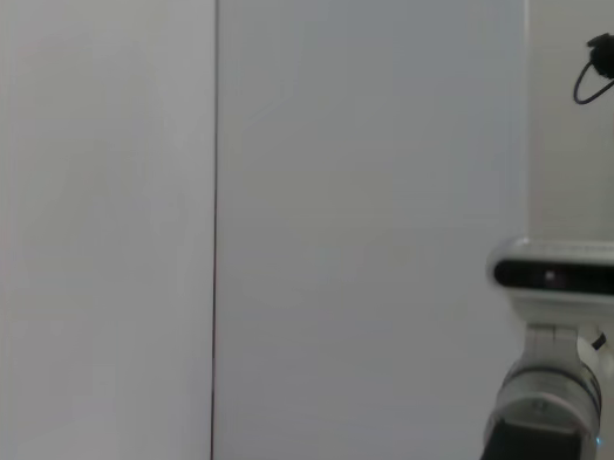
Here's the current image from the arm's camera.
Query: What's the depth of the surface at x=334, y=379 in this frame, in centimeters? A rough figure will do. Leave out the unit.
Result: 86
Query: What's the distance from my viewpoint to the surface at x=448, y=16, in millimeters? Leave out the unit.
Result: 855
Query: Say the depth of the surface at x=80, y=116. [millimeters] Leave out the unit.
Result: 661
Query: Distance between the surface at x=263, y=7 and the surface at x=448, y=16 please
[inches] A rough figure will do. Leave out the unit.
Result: 9
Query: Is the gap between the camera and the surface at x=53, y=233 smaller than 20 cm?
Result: No.
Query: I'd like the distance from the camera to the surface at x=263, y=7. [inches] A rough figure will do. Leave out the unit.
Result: 36
